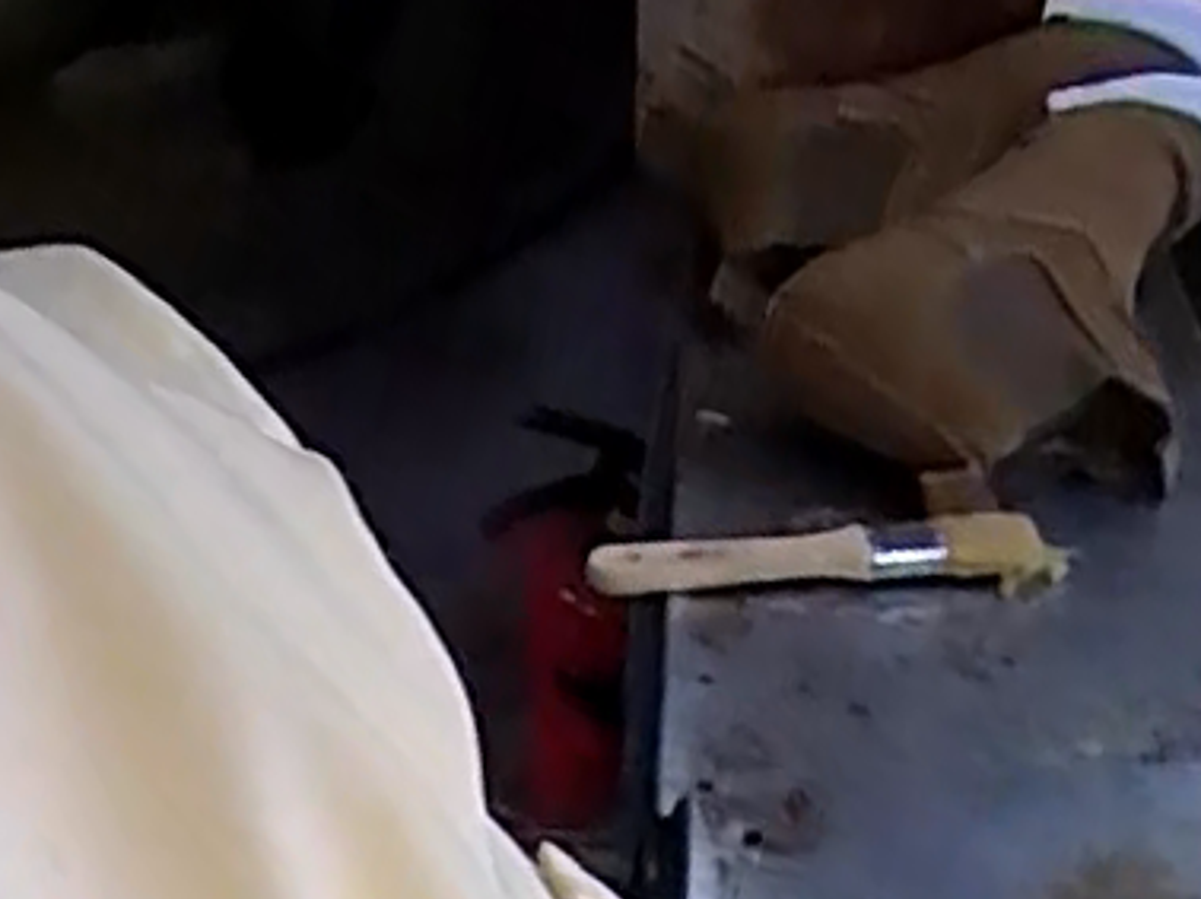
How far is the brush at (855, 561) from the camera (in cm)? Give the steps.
Edge pixels: (587, 557), (1064, 551)
Actual size across the view ~ 17.8 cm
Size in the image = sqrt((1064 - 587)**2 + (557 - 551)**2) = 477 px
Focal length ~ 1890 px
Distance from the camera = focal length * actual size / size in the image = 1890 * 17.8 / 477 = 70.5 cm
